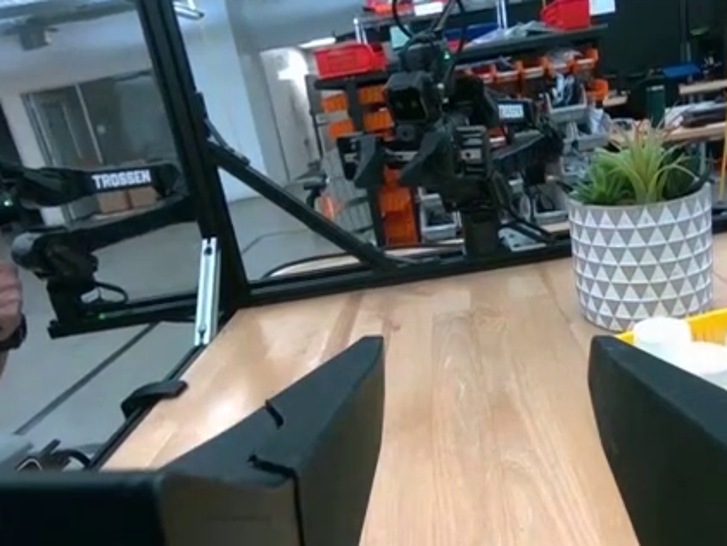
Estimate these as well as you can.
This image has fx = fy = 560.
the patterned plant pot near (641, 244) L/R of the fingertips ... right
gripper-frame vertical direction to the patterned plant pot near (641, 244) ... down
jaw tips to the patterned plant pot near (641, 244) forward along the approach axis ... 38 cm
